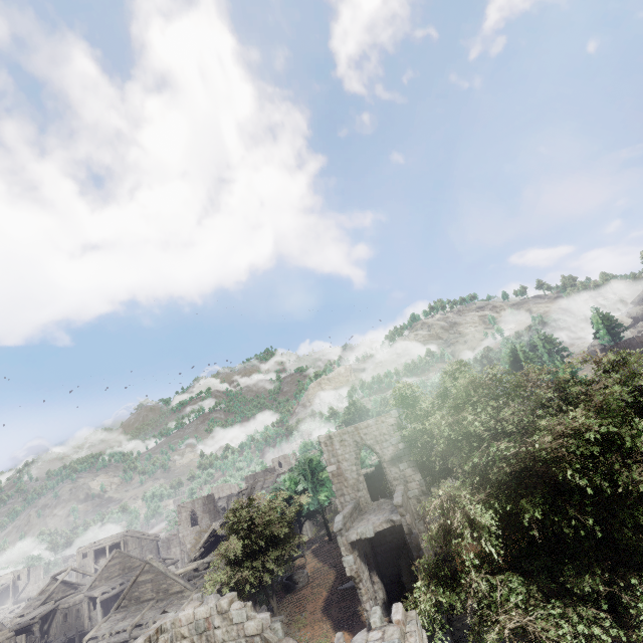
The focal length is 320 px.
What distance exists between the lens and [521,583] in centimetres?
792

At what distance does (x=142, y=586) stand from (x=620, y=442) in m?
36.0

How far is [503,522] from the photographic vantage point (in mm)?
9477

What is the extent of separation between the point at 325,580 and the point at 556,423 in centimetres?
2355

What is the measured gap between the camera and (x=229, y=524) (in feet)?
72.3

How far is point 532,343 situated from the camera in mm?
55875

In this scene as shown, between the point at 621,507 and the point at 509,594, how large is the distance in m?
3.57

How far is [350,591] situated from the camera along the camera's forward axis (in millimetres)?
21812

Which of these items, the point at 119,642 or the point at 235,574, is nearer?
the point at 235,574

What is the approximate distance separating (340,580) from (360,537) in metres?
10.4

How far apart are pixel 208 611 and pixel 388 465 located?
13239 mm

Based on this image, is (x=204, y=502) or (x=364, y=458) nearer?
(x=364, y=458)

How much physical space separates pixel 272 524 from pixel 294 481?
505 inches

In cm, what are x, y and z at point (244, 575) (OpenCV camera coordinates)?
(-473, 1562, 1980)

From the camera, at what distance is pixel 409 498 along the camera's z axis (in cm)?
2111

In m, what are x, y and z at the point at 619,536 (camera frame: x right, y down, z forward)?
(7.09, 5.10, 7.65)

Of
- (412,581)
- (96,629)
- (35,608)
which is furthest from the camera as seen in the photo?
(35,608)

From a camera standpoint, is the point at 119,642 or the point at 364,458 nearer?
the point at 119,642

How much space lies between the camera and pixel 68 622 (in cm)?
3716

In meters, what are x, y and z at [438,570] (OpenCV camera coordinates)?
(3.53, 7.50, 9.70)

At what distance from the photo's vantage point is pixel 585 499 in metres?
7.84

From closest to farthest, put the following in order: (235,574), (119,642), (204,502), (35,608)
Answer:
(235,574) < (119,642) < (35,608) < (204,502)

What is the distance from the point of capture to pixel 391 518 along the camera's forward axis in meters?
16.7
